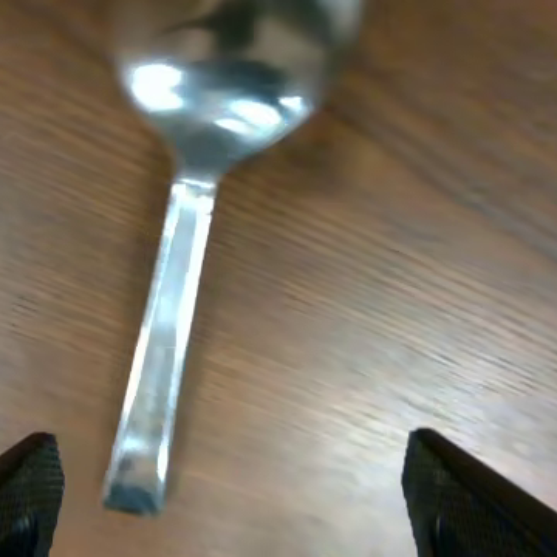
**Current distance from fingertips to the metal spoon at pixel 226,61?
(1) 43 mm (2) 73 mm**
(2) 73 mm

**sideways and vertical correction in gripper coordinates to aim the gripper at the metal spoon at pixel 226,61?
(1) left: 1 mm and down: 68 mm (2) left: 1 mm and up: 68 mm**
(2) left: 1 mm and up: 68 mm

